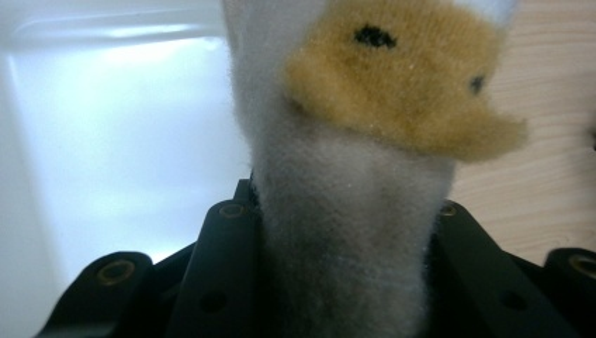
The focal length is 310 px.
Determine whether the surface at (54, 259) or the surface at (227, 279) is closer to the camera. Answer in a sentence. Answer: Out of the surface at (54, 259) and the surface at (227, 279), closest to the camera is the surface at (227, 279).
